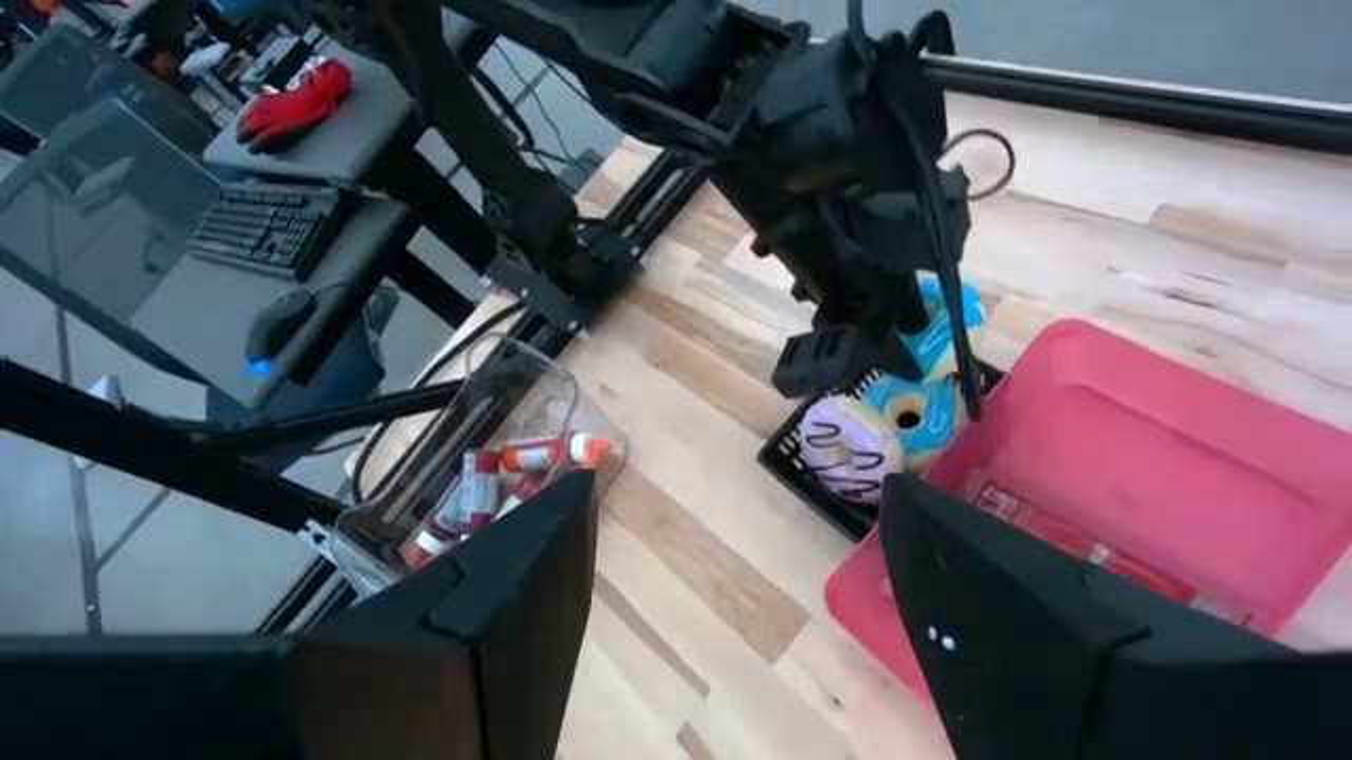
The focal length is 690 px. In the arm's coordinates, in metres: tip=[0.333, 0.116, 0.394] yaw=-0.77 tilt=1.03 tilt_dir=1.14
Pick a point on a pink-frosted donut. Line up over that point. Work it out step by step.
Pink-frosted donut: at (865, 446)
Going straight down, the gripper lands at: (1028, 747)
Error right in the image ≈ -0.052 m
Error up in the image ≈ 0.183 m
Image right, in the arm's axes = (cos(yaw), sin(yaw)) = (cos(-0.77), sin(-0.77)) = (0.718, -0.696)
Image up, in the arm's axes = (-sin(yaw), cos(yaw)) = (0.696, 0.718)
Move = error right · image right + error up · image up = -0.052 · (0.718, -0.696) + 0.183 · (0.696, 0.718) = (0.090, 0.168) m
Target = tip + move = (0.333, 0.116) + (0.090, 0.168) = (0.423, 0.284) m
Distance to move = √(0.090² + 0.168²) = 0.191 m
Lined up before the move (within 0.02 m)? 0.191 ≥ 0.02, so no
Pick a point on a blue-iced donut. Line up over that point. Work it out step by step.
Blue-iced donut: at (928, 345)
Going straight down, the gripper lands at: (1028, 747)
Error right in the image ≈ 0.006 m (as if seen from straight overhead; perspective puts the point's pixel left of the landing spot)
Error up in the image ≈ 0.233 m
Image right, in the arm's axes = (cos(yaw), sin(yaw)) = (cos(-0.77), sin(-0.77)) = (0.718, -0.696)
Image up, in the arm's axes = (-sin(yaw), cos(yaw)) = (0.696, 0.718)
Move = error right · image right + error up · image up = 0.006 · (0.718, -0.696) + 0.233 · (0.696, 0.718) = (0.166, 0.163) m
Target = tip + move = (0.333, 0.116) + (0.166, 0.163) = (0.499, 0.279) m
Distance to move = √(0.166² + 0.163²) = 0.233 m
Lined up before the move (within 0.02 m)? 0.233 ≥ 0.02, so no
